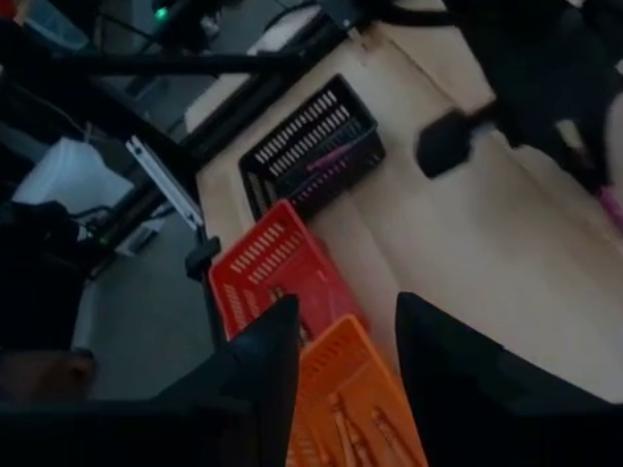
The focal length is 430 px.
The 3D distance between the surface at (183,135) and the orange basket at (355,404) comes to 55.6 centimetres.
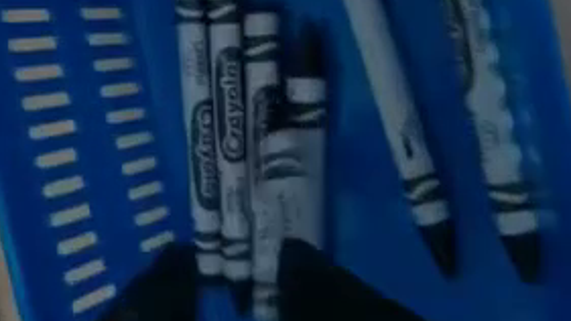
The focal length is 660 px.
The 3D distance between the grey crayon at (277,194) and the blue bin at (547,185) comes to 7.5 centimetres.
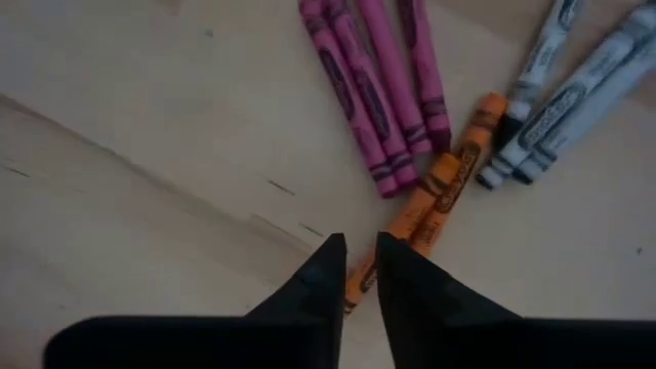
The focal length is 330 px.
The 3D distance between the surface at (37,49) and the loose crayons at (410,93) comes to 16.6 centimetres.
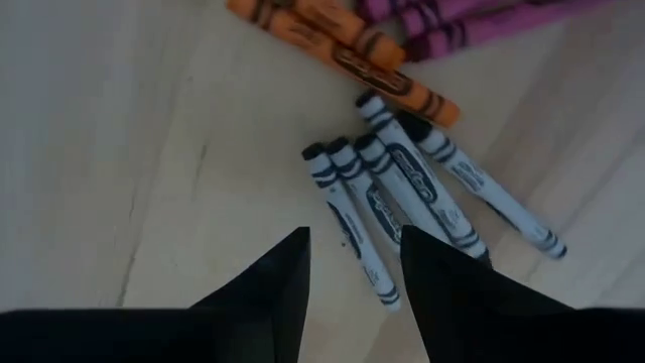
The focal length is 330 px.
The 3D distance between the white crayons at (403,197) and the surface at (89,268) comes to 13.5 centimetres.
